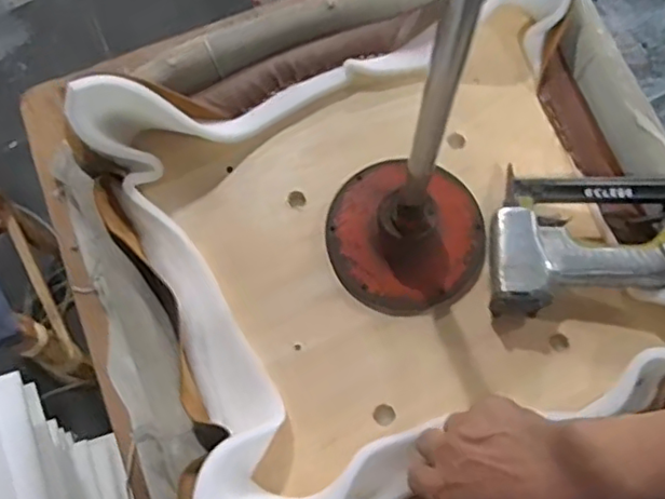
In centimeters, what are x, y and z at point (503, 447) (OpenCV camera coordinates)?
(11.6, 13.5, 43.6)

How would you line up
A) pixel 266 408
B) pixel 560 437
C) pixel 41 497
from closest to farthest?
pixel 560 437 < pixel 266 408 < pixel 41 497

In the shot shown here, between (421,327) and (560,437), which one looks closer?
(560,437)

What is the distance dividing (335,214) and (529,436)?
280 millimetres

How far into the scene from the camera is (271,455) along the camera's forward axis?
1.846 ft

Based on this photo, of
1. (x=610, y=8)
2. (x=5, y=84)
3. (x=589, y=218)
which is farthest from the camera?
(x=5, y=84)

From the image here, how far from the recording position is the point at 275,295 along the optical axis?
0.602 m

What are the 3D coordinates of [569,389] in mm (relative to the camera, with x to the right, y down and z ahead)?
(208, 124, 567)

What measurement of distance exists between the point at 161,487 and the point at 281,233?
256 millimetres

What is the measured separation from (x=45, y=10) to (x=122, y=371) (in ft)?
5.911

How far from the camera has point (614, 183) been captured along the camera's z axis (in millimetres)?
589

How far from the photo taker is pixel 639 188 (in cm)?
58.5

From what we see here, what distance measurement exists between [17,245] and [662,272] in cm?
132.3

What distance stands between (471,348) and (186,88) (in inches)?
14.98

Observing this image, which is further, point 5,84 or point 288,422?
point 5,84

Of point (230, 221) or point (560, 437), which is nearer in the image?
point (560, 437)

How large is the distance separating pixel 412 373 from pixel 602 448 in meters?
0.199

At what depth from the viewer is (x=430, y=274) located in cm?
58.9

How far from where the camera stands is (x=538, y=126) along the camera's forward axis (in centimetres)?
66.1

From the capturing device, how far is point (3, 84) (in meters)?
1.943

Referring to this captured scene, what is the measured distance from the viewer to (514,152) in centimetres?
65.0

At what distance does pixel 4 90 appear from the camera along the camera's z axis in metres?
1.930

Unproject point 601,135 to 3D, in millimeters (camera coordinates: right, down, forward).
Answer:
(272, -114, 660)
